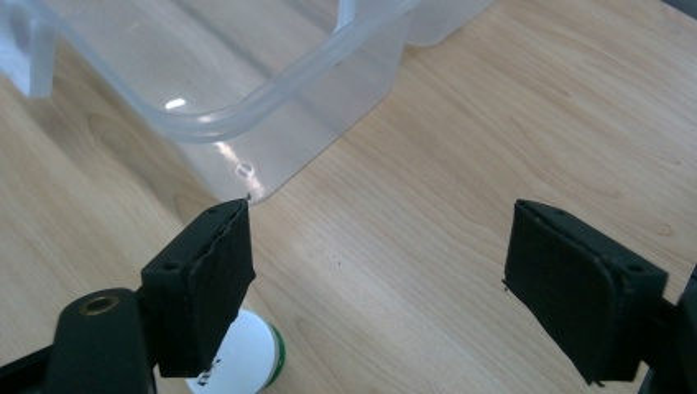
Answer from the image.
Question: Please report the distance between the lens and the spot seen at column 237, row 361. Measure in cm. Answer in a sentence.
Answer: In this image, the depth of the spot seen at column 237, row 361 is roughly 15.4 centimetres.

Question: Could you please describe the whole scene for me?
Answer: Two black gripper fingers reach in from the lower left and right over a light surface with a wood-grain pattern. A see-through container sits toward the upper left, and a round object with a white top and a green edge is partly hidden at the lower left. The space between the fingers is empty.

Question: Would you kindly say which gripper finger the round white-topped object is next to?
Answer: It is next to the left gripper finger, which partly hides it.

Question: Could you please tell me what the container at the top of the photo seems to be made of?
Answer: Clear plastic

